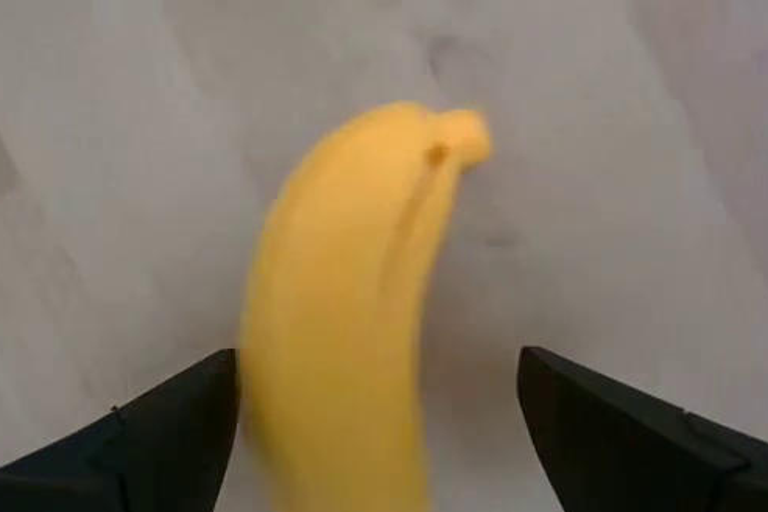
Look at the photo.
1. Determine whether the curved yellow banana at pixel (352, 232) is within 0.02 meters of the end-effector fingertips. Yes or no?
No
